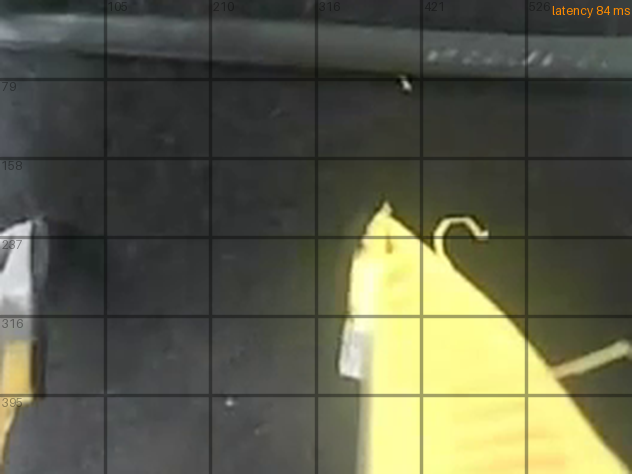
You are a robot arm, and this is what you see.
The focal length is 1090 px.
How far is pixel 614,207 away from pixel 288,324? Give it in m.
0.039 m
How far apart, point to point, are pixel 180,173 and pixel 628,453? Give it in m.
0.064 m
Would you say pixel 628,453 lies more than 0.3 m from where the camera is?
no
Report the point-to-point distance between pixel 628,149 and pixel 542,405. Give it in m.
0.039 m
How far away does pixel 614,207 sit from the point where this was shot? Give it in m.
0.130 m
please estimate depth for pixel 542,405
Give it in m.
0.101 m
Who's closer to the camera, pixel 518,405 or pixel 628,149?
pixel 518,405
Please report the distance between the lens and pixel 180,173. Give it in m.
0.122 m
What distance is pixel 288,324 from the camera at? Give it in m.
0.131 m
